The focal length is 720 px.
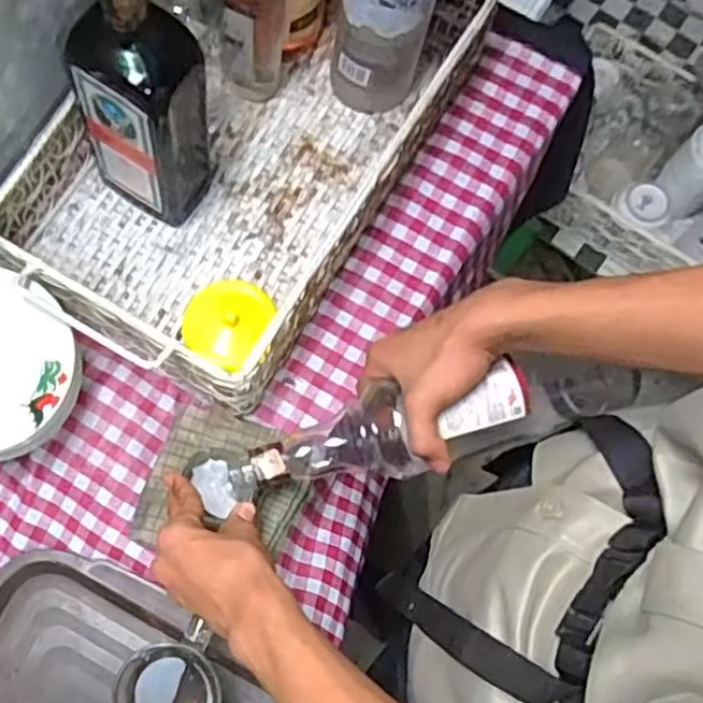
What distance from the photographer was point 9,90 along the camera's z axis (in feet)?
1.86

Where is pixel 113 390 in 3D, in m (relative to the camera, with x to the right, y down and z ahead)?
(-0.204, 0.035, 0.596)

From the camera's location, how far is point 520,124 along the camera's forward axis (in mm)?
741

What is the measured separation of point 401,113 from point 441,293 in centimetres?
17.6

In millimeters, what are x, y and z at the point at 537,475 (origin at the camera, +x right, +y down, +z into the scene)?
(121, 87, 502)

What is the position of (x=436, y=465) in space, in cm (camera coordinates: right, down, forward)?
(5.6, 8.3, 50.9)

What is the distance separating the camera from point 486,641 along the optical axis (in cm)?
43.5

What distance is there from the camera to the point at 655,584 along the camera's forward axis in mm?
351

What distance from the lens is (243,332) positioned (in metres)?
0.60

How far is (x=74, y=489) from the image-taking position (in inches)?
22.56

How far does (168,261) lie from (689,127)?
742 millimetres

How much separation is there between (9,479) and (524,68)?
0.60 metres

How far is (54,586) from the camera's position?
56.1 cm

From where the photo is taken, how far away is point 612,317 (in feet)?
1.52

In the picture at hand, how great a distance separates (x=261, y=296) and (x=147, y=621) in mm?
291

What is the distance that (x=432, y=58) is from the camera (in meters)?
0.76

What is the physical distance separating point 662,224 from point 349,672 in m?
0.87
